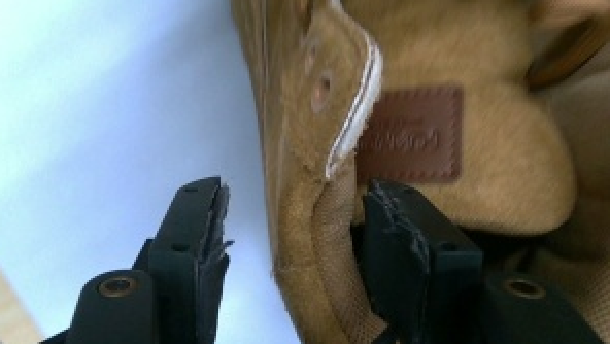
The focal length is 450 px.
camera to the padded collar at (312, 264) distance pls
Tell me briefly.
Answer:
About 106mm from the camera.
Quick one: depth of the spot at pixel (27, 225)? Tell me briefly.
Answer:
Its depth is about 225mm.
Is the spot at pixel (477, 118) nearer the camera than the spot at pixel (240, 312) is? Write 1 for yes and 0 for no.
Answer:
1
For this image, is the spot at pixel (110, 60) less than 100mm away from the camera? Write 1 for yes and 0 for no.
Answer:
0
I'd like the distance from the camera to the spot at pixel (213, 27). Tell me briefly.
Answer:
Maybe 228mm.
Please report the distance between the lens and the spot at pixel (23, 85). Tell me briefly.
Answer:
Depth: 220mm.
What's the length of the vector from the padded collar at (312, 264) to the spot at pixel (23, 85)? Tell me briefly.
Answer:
It comes to 199mm.
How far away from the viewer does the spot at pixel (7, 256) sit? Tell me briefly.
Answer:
Around 224mm.
